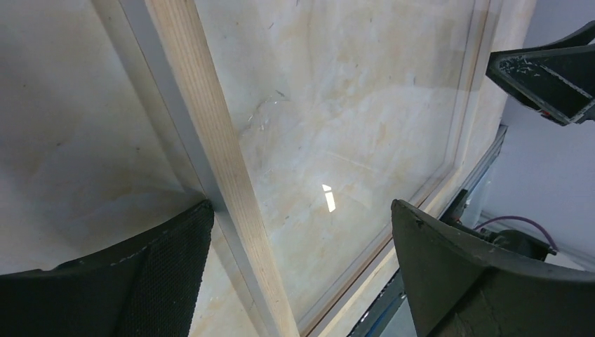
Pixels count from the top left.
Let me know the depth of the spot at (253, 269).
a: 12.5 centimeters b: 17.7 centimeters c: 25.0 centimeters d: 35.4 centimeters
b: 17.7 centimeters
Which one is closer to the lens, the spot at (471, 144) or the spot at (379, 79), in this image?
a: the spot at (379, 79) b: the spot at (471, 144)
a: the spot at (379, 79)
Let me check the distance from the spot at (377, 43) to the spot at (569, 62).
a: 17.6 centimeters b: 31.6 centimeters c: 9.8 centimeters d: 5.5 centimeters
a: 17.6 centimeters
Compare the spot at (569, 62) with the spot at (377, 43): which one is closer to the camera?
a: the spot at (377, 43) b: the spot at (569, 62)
a: the spot at (377, 43)
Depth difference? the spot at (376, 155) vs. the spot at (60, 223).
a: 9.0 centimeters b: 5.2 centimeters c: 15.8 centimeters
c: 15.8 centimeters
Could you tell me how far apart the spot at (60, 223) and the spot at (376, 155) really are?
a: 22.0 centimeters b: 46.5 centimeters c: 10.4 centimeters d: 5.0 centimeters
a: 22.0 centimeters
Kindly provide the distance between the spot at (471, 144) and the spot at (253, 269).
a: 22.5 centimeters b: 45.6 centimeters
b: 45.6 centimeters
